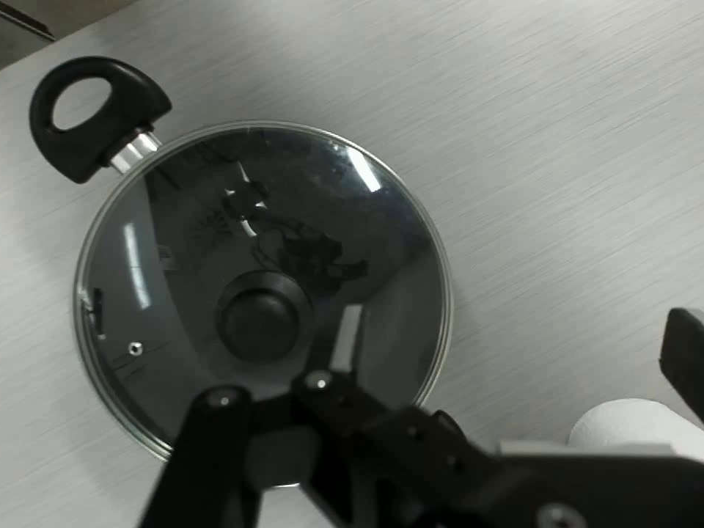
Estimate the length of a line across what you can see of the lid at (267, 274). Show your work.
True size ~ 25.0 cm
Edge pixels: (75, 315), (438, 239)
Size in the image = sqrt((438 - 75)**2 + (315 - 239)**2) = 371 px
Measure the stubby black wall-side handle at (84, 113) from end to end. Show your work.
True size ~ 7.9 cm
Edge pixels: (40, 150), (138, 69)
Size in the image = sqrt((138 - 40)**2 + (150 - 69)**2) = 127 px
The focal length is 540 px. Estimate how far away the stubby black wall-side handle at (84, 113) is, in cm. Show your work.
Distance = focal length * true size / size in the image = 540 * 7.9 / 127 = 33.6 cm
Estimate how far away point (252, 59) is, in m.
0.44
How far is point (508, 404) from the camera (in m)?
0.51
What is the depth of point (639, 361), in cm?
51.7
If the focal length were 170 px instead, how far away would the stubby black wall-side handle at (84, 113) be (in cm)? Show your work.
Distance = focal length * true size / size in the image = 170 * 7.9 / 127 = 10.6 cm
